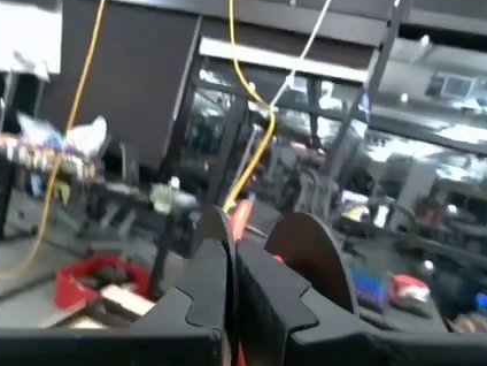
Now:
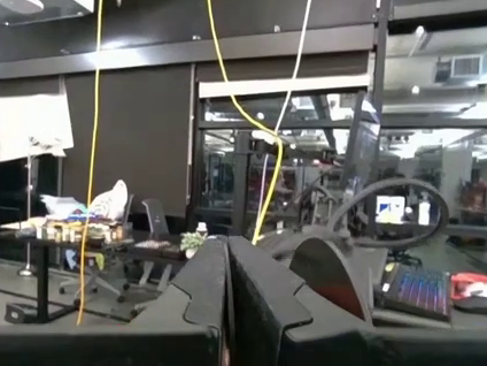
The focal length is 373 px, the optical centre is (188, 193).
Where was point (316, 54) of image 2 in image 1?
[325, 38]
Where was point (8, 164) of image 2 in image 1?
out of view
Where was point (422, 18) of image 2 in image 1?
[433, 29]
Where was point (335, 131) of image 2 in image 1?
[320, 119]
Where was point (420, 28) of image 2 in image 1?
[426, 38]
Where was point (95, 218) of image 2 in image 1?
[70, 150]
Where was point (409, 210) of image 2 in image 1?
[367, 210]
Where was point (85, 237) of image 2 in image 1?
[57, 169]
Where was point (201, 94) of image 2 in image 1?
[202, 51]
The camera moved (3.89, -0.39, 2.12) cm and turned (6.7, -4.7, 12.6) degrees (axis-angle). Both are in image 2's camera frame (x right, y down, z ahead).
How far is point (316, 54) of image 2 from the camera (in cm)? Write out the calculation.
Same point in image 1: (325, 38)
Lens distortion: small
With the camera's turn undone = (325, 38) rotated by (-6.7, 4.7, -12.6) degrees = (321, 54)
Disparity in x = 321 - 316 = 5 px, too small to triangulate
Depth by eye ≈ 335.0 cm
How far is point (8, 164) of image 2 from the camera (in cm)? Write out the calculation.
Same point in image 1: out of view, so can't triangulate
Depth by eye ≈ 484.5 cm
